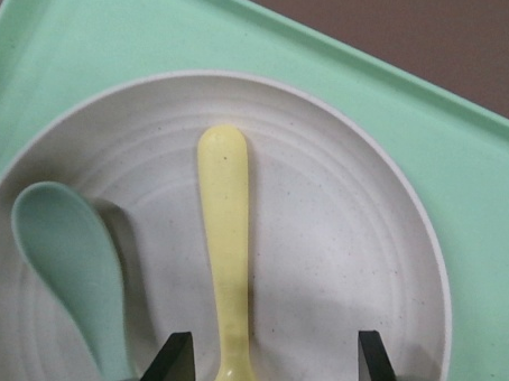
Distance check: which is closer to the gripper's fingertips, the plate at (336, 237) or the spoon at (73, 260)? The plate
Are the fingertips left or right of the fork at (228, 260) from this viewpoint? Right
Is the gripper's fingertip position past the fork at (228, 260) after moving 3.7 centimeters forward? Yes
